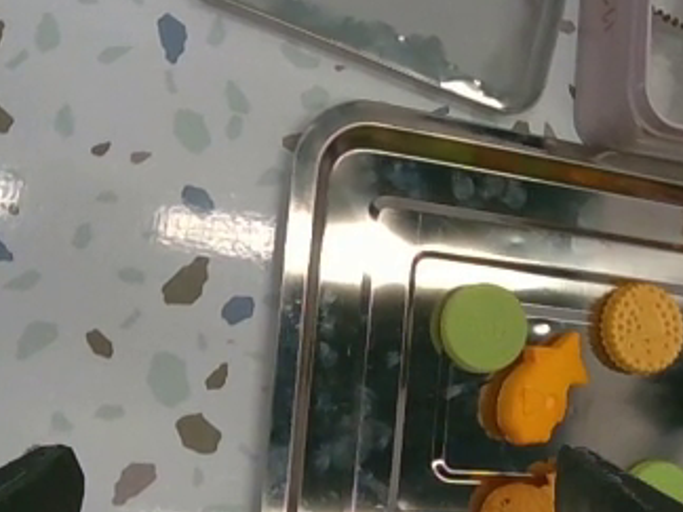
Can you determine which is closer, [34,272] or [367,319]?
[34,272]

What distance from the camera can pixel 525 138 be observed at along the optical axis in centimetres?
41.5

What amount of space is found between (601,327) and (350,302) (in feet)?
0.447

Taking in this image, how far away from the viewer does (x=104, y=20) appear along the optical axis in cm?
36.4

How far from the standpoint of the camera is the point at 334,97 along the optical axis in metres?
0.393

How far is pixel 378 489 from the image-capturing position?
37.9cm

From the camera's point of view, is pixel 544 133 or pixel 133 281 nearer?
pixel 133 281

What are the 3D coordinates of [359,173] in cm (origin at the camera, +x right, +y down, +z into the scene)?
(0.9, -3.8, 39.2)

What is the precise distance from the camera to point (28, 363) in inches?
13.35

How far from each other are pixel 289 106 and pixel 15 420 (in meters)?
0.182

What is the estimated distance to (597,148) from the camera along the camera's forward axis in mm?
431

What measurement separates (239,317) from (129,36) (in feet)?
0.429

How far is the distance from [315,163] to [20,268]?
134mm

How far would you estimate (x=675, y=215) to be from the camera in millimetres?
447

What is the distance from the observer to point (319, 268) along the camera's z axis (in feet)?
1.245

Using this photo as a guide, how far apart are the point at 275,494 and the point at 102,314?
10.8 centimetres

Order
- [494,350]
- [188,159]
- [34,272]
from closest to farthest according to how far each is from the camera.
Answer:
[34,272]
[188,159]
[494,350]

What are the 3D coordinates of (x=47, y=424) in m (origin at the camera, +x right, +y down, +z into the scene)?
(-0.122, 0.070, 0.339)

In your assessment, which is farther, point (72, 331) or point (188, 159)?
point (188, 159)

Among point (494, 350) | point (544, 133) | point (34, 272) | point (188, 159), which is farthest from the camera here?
point (544, 133)

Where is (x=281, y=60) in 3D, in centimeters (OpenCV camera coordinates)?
(-2.8, -9.0, 38.7)

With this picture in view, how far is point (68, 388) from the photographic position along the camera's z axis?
34.3cm

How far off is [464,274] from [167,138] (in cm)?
15.4
